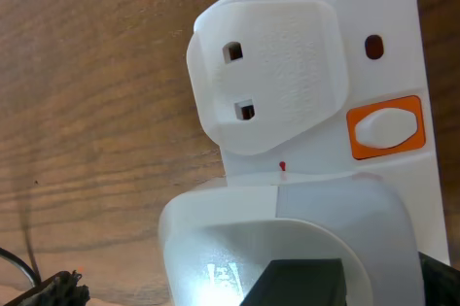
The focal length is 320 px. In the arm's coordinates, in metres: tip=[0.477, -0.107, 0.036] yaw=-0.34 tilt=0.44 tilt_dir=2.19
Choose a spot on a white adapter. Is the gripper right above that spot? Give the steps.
White adapter: pixel (308, 74)
Going straight down, the gripper lands at: (223, 288)
Offset right in the picture ~ 0.020 m
Offset up in the picture ~ 0.063 m
Picture right, in the arm's axes = (cos(yaw), sin(yaw)) = (cos(-0.34), sin(-0.34)) = (0.943, -0.333)
Picture up, in the arm's axes = (-sin(yaw), cos(yaw)) = (0.333, 0.943)
Move = offset right * picture right + offset up * picture up = 0.020 * (0.943, -0.333) + 0.063 * (0.333, 0.943) = (0.040, 0.053) m
New position = tip + move = (0.477, -0.107) + (0.040, 0.053) = (0.517, -0.054) m
Distance to move = sqrt(0.040**2 + 0.053**2) = 0.066 m
Lined up (within 0.02 m)? 0.066 >= 0.02, so no
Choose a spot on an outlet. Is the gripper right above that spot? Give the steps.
Outlet: pixel (265, 53)
Going straight down, the gripper lands at: (223, 288)
Offset right in the picture ~ 0.007 m
Offset up in the picture ~ 0.070 m
Picture right, in the arm's axes = (cos(yaw), sin(yaw)) = (cos(-0.34), sin(-0.34)) = (0.943, -0.333)
Picture up, in the arm's axes = (-sin(yaw), cos(yaw)) = (0.333, 0.943)
Move = offset right * picture right + offset up * picture up = 0.007 * (0.943, -0.333) + 0.070 * (0.333, 0.943) = (0.030, 0.064) m
New position = tip + move = (0.477, -0.107) + (0.030, 0.064) = (0.507, -0.043) m
Distance to move = sqrt(0.030**2 + 0.064**2) = 0.071 m
Lined up (within 0.02 m)? 0.071 >= 0.02, so no
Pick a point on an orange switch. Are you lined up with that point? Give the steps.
Orange switch: pixel (407, 103)
Going straight down, the gripper lands at: (223, 288)
Offset right in the picture ~ 0.047 m
Offset up in the picture ~ 0.056 m
Picture right, in the arm's axes = (cos(yaw), sin(yaw)) = (cos(-0.34), sin(-0.34)) = (0.943, -0.333)
Picture up, in the arm's axes = (-sin(yaw), cos(yaw)) = (0.333, 0.943)
Move = offset right * picture right + offset up * picture up = 0.047 * (0.943, -0.333) + 0.056 * (0.333, 0.943) = (0.063, 0.037) m
New position = tip + move = (0.477, -0.107) + (0.063, 0.037) = (0.540, -0.070) m
Distance to move = sqrt(0.063**2 + 0.037**2) = 0.073 m
Lined up (within 0.02 m)? 0.073 >= 0.02, so no
